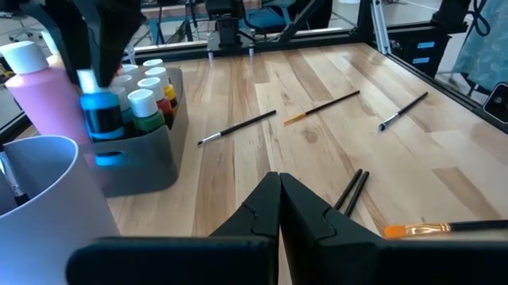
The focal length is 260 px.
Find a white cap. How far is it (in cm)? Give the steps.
Location: (24, 55)
Endpoints: (20, 42), (27, 72)
Size in pixels = √((27 - 20)² + (72 - 42)²) = 31 px
Real size ≈ 2.6 cm
Distance = focal length · real size / size in pixels = 260 · 2.6 / 31 = 21.8 cm
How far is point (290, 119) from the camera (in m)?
0.41
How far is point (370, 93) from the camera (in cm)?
46.0
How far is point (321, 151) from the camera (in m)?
0.34
